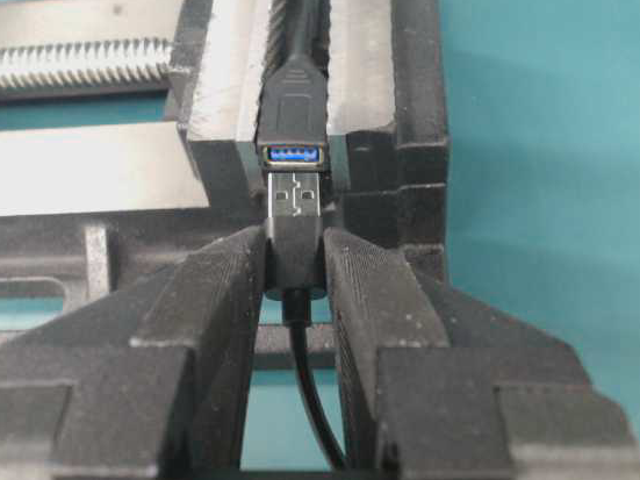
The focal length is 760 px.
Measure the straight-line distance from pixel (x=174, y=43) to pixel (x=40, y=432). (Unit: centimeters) 15.0 centimeters
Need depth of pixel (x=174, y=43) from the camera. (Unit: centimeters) 20.3 centimeters
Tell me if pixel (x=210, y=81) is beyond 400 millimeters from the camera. No
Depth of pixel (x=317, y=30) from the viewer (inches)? 8.2 inches
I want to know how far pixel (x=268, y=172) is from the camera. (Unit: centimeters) 17.8 centimeters
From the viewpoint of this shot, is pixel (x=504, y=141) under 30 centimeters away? Yes
